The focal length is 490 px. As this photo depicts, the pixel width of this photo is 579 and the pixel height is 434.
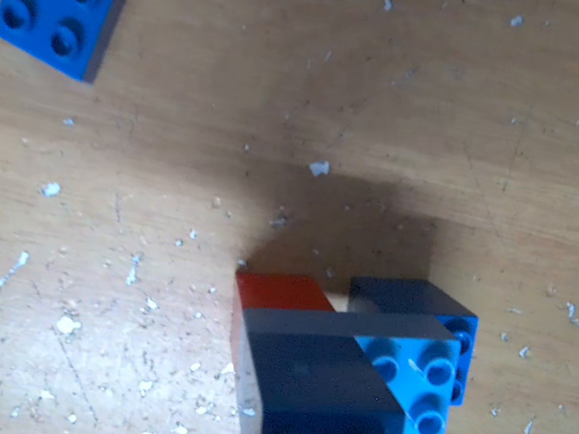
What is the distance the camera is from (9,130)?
0.17 meters

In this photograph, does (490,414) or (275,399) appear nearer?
(275,399)

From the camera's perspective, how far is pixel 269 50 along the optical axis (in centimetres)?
18.3

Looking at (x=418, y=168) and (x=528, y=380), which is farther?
(x=528, y=380)

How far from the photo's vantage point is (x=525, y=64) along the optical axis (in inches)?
7.96

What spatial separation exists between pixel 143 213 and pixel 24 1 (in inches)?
3.01

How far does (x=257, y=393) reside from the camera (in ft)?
0.36

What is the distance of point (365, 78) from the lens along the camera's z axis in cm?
19.1

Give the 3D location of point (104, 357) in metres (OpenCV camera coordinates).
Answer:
(-0.078, 0.055, 0.189)

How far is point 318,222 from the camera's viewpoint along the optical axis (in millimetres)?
197

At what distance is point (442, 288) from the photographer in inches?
8.34

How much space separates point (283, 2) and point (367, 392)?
0.13 metres

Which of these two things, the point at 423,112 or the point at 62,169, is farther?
the point at 423,112

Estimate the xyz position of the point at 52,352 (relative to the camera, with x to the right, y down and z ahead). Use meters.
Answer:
(-0.099, 0.053, 0.184)

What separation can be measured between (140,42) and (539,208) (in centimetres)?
16.4

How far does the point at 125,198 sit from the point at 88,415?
91 millimetres

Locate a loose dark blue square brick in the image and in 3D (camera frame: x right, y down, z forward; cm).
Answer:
(55, 1), at (-7.4, -6.3, 14.8)

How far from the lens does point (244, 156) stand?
0.19 m
